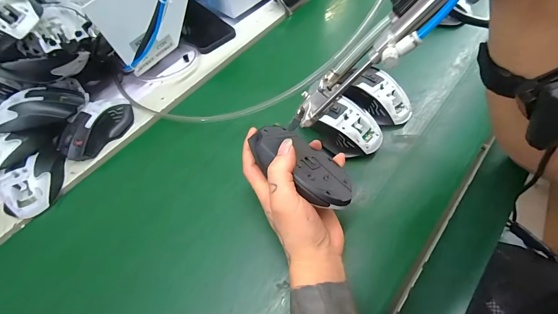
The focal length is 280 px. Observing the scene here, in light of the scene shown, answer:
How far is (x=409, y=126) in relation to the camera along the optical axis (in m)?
0.399

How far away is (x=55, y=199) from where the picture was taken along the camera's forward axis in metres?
0.372

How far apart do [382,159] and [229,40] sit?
0.341 metres

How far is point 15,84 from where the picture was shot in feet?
1.306

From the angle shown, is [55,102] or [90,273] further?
[55,102]

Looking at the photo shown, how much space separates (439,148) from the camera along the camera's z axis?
38.6 centimetres

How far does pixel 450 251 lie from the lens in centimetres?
30.0

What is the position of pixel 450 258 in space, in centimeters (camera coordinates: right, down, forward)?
(18.0, 10.6, 29.4)

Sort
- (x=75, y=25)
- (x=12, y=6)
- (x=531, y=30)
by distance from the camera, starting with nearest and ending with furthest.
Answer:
1. (x=531, y=30)
2. (x=12, y=6)
3. (x=75, y=25)

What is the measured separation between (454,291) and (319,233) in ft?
0.515

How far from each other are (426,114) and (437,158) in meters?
0.068

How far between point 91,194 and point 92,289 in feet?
0.402

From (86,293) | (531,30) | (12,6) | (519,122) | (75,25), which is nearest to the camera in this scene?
(531,30)

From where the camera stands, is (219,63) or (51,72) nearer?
(51,72)

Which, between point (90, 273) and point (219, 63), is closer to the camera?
point (90, 273)

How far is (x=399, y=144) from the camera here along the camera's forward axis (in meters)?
0.385

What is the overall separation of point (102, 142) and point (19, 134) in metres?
0.095

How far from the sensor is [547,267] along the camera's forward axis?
0.366m

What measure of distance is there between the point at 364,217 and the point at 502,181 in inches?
6.65

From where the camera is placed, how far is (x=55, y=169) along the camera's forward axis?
1.263 ft

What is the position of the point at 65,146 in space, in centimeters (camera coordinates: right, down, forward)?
(-29.3, -1.5, 38.6)

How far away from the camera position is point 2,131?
36.7 centimetres

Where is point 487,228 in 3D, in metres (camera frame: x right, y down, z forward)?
(0.228, 0.078, 0.307)
